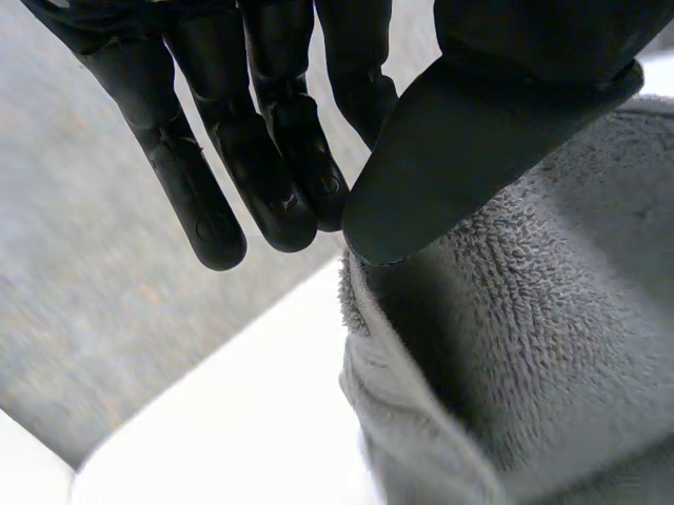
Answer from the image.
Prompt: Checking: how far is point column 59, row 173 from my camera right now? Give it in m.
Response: 0.569

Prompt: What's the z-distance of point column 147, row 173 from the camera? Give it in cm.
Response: 61.7

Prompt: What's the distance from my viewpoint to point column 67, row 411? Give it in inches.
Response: 24.6

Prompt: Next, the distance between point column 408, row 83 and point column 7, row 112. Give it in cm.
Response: 63.4

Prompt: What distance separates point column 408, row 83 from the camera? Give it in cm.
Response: 78.7

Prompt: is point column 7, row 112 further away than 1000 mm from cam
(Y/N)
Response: N

